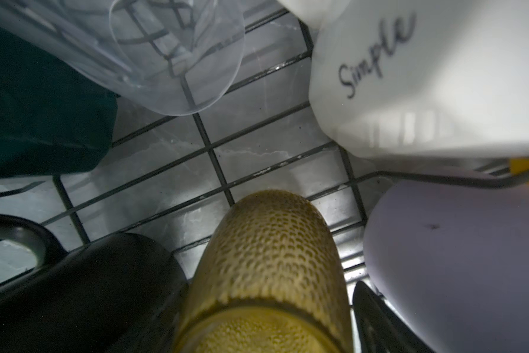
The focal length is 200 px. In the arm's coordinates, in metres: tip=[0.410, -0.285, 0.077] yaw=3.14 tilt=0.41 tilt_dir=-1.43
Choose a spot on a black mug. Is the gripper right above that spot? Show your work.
Black mug: at (97, 300)
Where the gripper would land: (275, 245)
Gap right in the image ≈ -0.081 m
Gap up in the image ≈ -0.002 m
Image right, in the arm's axes = (cos(yaw), sin(yaw)) = (cos(3.14), sin(3.14)) = (-1.000, 0.002)
Image up, in the arm's axes = (-sin(yaw), cos(yaw)) = (-0.002, -1.000)
Move = gap right × image right + gap up × image up = -0.081 × (-1.000, 0.002) + (-0.002) × (-0.002, -1.000) = (0.081, 0.002) m
Target = tip + move = (0.410, -0.285) + (0.081, 0.002) = (0.491, -0.283) m
Distance to move = √(0.081² + 0.002²) = 0.081 m
Lined up (within 0.02 m)? 0.081 ≥ 0.02, so no
